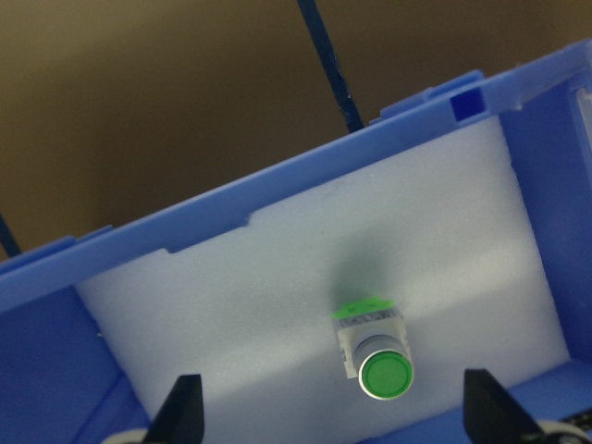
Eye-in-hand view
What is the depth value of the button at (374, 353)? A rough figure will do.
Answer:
251mm
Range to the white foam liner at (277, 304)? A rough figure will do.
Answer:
294mm
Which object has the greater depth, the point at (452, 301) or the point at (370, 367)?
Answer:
The point at (452, 301)
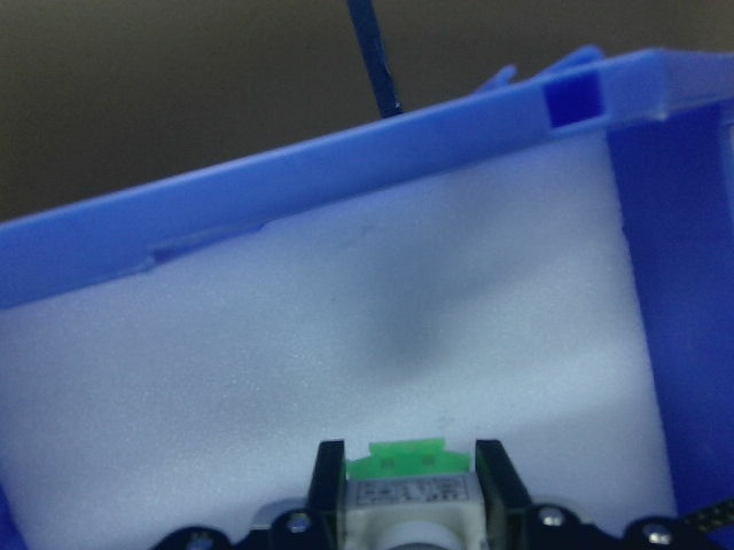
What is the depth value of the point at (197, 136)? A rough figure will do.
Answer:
217mm
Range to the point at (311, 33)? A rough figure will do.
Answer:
210mm
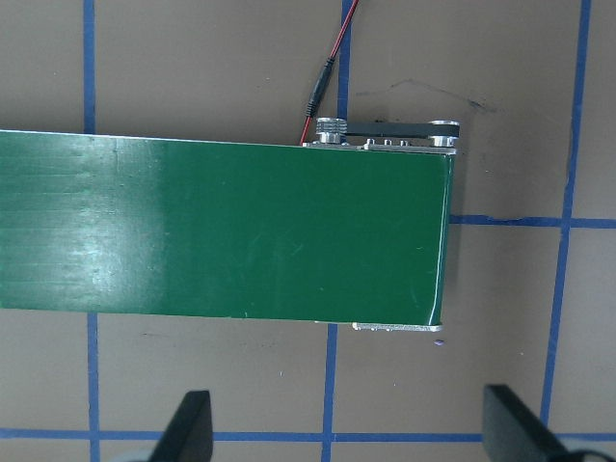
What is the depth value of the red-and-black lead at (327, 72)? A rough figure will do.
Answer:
427mm
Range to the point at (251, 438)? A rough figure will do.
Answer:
476mm
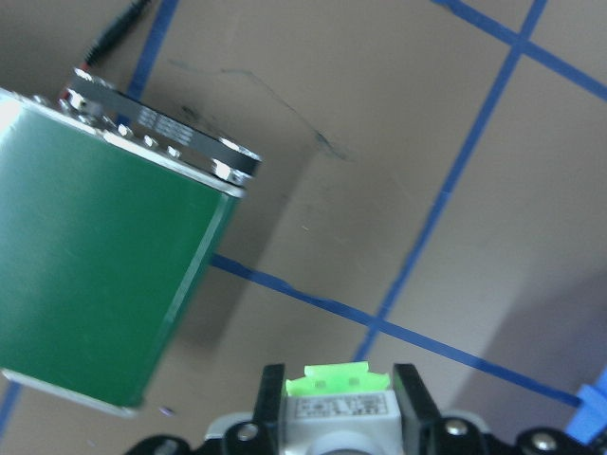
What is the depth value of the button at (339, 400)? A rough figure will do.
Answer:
139mm
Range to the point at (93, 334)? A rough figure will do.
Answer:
259mm
